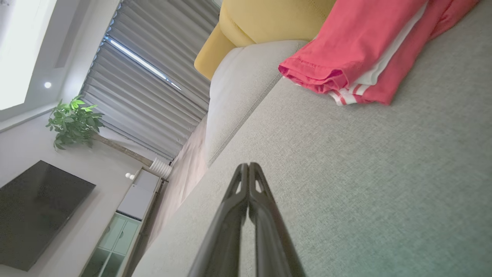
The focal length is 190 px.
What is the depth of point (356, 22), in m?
0.189
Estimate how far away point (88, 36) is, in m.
2.892
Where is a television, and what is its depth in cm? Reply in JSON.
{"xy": [35, 215], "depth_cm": 182.5}
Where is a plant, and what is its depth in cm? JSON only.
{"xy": [73, 121], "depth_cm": 268.6}
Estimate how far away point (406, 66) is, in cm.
15.6
